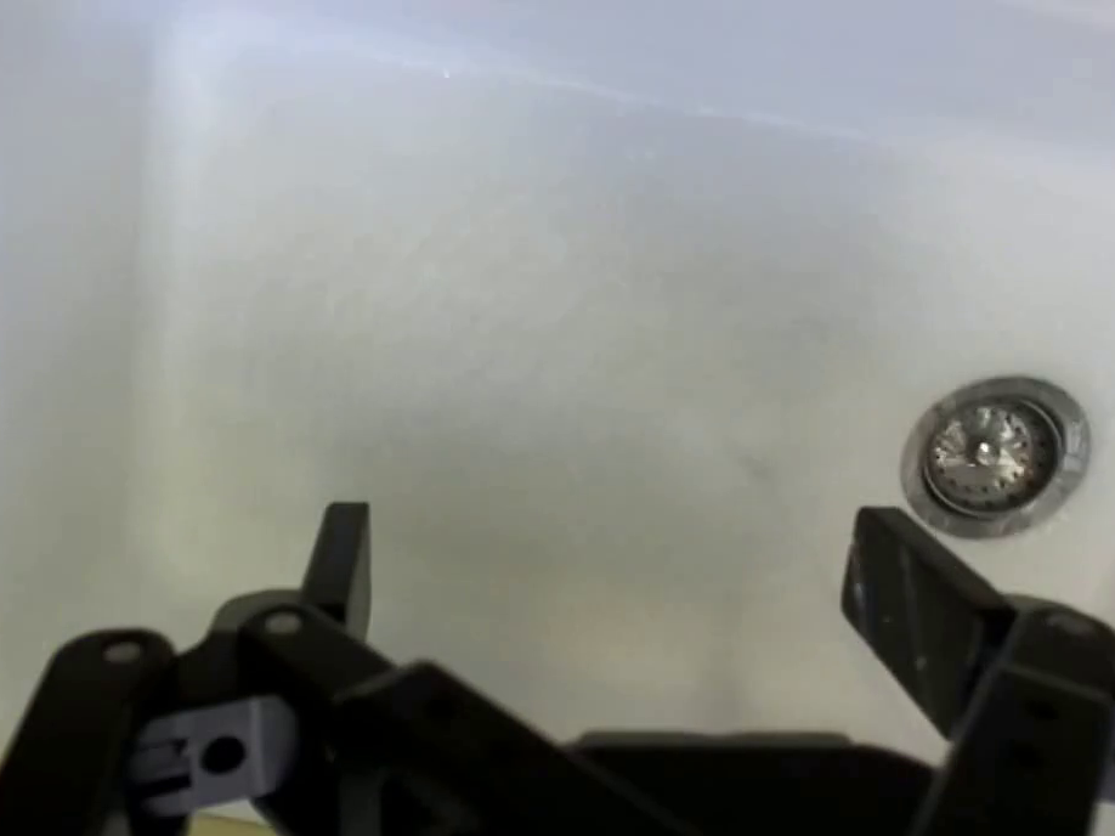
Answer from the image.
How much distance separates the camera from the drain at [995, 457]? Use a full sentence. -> The z-distance from the camera to the drain at [995, 457] is 57.0 cm.
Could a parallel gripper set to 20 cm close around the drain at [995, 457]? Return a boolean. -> True
